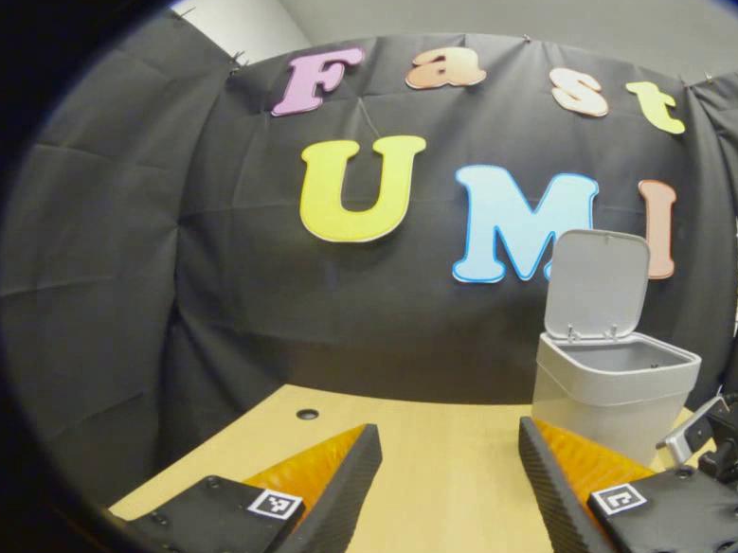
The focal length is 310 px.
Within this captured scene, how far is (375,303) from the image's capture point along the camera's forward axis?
0.791m

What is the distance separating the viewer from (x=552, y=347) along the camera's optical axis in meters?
0.384

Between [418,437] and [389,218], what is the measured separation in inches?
24.32

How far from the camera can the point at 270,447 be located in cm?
55.3

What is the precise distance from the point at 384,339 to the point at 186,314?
737 millimetres

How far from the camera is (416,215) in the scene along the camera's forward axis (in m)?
0.754

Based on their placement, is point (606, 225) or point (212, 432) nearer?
point (606, 225)

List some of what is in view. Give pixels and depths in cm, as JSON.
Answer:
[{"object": "table", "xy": [427, 511], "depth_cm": 34.9}, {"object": "lid", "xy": [598, 284], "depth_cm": 42.2}, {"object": "bin", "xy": [607, 398], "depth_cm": 25.0}]

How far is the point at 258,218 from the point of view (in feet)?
2.830

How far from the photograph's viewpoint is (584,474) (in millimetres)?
66

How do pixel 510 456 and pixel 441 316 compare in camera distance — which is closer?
pixel 510 456

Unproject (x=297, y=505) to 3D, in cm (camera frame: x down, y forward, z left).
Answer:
(7.8, 6.7, 2.9)

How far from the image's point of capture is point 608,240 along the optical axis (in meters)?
0.409

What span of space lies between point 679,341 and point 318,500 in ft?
3.650

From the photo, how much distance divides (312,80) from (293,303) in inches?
33.22

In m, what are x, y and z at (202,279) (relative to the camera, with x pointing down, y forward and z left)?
(0.003, 0.925, 0.577)

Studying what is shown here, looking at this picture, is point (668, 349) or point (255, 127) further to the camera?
point (255, 127)

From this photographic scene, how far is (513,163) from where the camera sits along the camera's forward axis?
2.241ft
